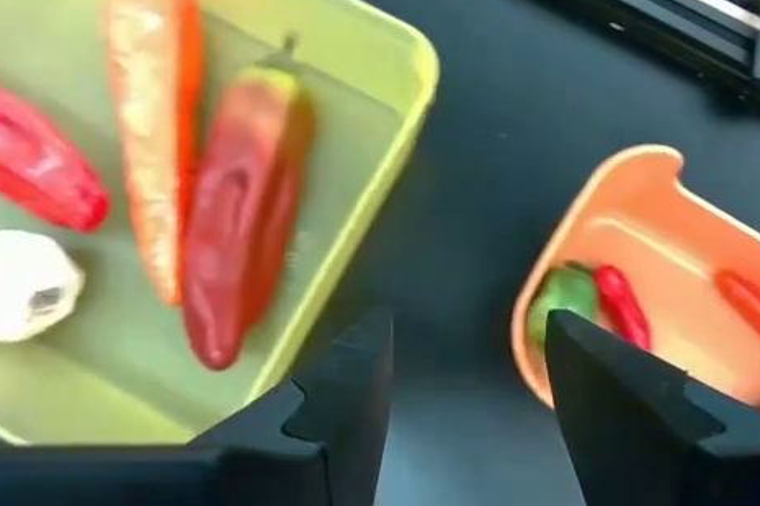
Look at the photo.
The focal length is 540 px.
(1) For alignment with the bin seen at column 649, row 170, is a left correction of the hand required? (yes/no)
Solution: no
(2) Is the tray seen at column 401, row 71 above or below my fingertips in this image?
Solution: above
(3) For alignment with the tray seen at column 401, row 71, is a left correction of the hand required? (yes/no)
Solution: yes
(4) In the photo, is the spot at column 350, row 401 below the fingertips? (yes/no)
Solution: yes
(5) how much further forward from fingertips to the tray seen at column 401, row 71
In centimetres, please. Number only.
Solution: 13.1
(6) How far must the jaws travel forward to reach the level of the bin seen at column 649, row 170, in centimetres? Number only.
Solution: 10.5
